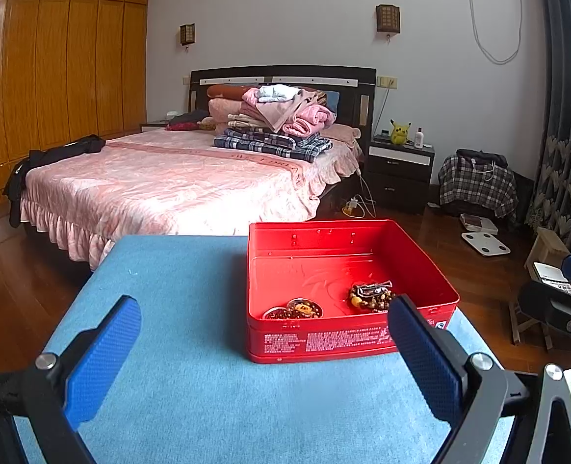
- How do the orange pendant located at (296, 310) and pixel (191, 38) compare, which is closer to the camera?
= orange pendant located at (296, 310)
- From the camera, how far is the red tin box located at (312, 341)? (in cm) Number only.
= 30.0
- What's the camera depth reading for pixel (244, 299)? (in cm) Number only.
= 41.1
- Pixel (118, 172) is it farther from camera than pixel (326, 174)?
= no
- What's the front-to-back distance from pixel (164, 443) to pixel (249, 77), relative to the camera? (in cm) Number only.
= 240.5
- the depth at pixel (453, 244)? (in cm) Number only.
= 169.3
